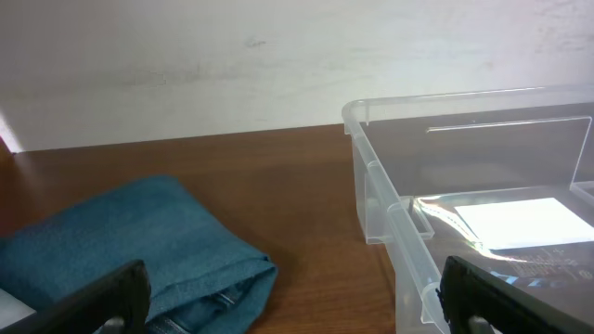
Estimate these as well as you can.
tcp to the container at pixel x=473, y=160 along the approach axis, how far
Answer:
26.6 cm.
Left or right: which way must the jaws travel to line up with the container?
Answer:
Right.
